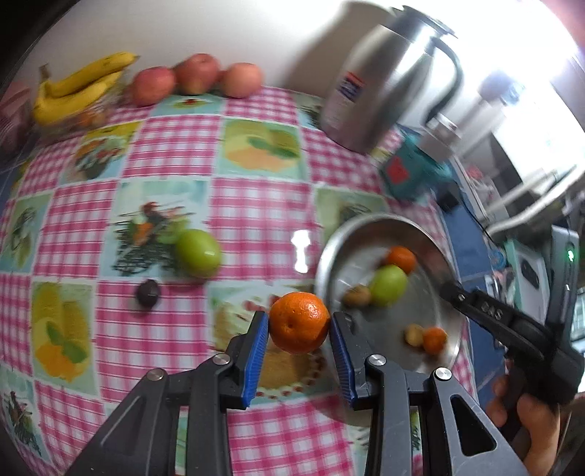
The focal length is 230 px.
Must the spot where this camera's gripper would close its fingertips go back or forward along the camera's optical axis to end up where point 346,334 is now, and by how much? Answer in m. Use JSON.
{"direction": "back", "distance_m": 0.040}

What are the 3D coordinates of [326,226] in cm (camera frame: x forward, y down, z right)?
(26.7, -3.8, 3.6)

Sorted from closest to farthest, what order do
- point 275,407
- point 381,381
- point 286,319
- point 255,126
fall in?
point 381,381 < point 286,319 < point 275,407 < point 255,126

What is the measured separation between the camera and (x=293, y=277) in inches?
9.13

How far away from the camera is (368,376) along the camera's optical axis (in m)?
0.068

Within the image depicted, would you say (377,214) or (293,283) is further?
(377,214)

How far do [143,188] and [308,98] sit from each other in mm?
348

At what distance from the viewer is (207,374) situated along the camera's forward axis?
0.209 ft

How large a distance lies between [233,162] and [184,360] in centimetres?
22.9

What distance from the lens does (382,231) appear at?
27.0 centimetres

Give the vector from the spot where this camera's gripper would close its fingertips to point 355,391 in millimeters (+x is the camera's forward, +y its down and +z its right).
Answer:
(-69, 8, 19)

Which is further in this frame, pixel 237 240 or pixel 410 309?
pixel 410 309

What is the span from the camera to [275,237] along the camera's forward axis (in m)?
0.241

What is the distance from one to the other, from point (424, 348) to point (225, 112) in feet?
1.481

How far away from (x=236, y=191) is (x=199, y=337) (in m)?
0.162

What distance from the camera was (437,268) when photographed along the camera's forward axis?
0.930 feet

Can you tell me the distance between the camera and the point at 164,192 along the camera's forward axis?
217mm

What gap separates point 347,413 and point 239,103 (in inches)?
18.26

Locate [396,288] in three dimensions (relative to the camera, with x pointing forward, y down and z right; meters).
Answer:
(0.222, 0.033, 0.107)

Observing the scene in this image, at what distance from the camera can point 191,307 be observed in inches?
7.51

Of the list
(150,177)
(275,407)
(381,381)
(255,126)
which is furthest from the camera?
(255,126)

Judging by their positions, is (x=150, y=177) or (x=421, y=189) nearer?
(x=150, y=177)

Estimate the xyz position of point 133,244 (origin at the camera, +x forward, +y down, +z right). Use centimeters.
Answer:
(18.9, -1.4, -16.9)

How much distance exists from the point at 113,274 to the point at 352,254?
266 mm

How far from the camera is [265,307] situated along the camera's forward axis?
21.3 centimetres

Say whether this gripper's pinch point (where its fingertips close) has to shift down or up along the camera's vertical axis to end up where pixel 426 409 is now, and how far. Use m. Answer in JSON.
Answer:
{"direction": "down", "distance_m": 0.017}

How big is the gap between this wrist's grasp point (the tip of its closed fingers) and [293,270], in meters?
0.106
